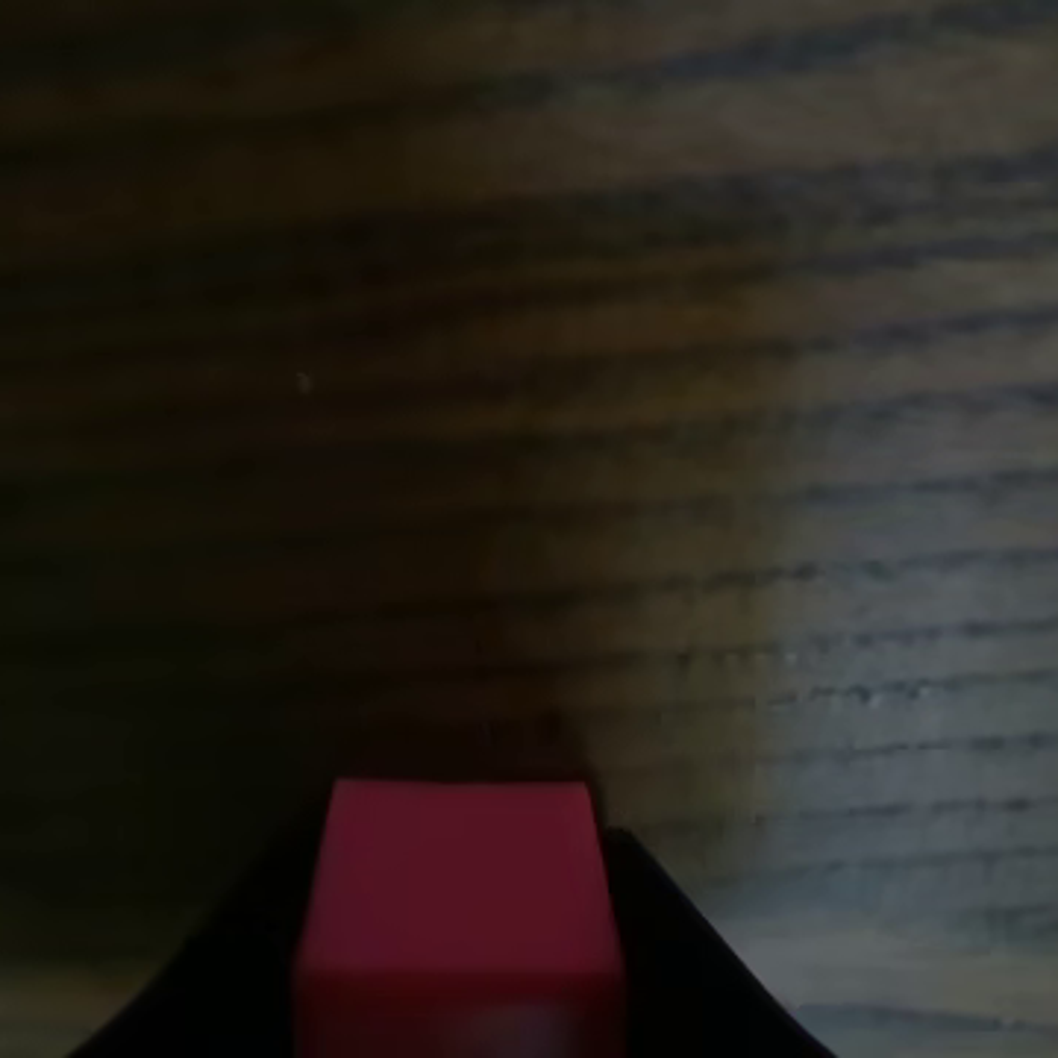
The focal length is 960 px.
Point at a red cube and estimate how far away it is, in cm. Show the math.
Position in the image: (456, 950)
Edges: (307, 919), (609, 919)
Size in the image = 609 - 307 = 302 px
True size ≈ 2.4 cm
Depth = focal length · true size / size in the image = 960 · 2.4 / 302 = 7.6 cm
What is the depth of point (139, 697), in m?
0.096
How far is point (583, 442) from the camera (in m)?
0.091
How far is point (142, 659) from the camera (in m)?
0.094
